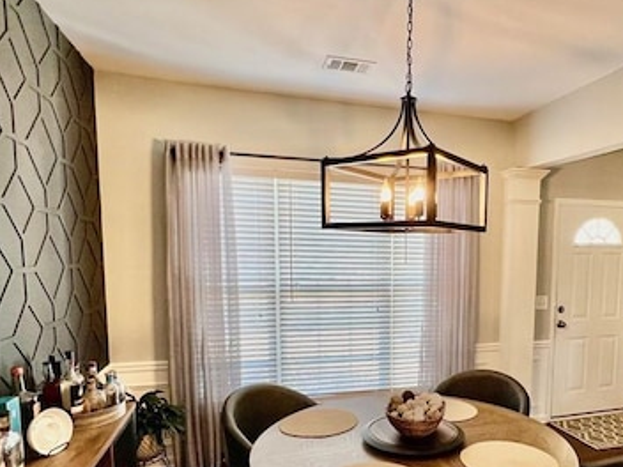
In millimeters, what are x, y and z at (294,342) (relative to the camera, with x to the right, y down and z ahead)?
(-105, 865, 3618)

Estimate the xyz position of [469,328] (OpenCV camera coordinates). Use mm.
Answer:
(1346, 803, 3684)

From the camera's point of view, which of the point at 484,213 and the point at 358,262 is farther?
the point at 358,262

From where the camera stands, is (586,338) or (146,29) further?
(586,338)

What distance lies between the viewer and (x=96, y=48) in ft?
10.2

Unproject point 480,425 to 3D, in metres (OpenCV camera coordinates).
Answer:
(0.78, 0.88, 1.94)

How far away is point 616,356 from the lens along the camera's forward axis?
4.02m

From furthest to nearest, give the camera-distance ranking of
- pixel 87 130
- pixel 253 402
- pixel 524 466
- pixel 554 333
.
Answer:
pixel 554 333 > pixel 87 130 > pixel 253 402 > pixel 524 466

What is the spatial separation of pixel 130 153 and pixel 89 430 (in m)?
1.97

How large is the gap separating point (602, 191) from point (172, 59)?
3.69 metres

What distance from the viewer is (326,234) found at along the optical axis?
145 inches

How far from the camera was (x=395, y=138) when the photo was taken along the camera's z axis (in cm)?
384

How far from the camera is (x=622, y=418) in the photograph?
378cm

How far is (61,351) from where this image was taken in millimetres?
2619

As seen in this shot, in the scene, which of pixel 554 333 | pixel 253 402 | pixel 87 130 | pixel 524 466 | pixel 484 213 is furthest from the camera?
pixel 554 333

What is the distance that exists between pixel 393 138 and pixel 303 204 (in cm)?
91

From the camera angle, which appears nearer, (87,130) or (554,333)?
(87,130)

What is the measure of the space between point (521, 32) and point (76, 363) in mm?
2928

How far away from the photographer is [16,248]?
89.1 inches

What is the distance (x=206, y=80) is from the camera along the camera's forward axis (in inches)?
137

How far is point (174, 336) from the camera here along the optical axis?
132 inches

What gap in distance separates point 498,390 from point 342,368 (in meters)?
1.44

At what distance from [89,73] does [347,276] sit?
2.13 metres
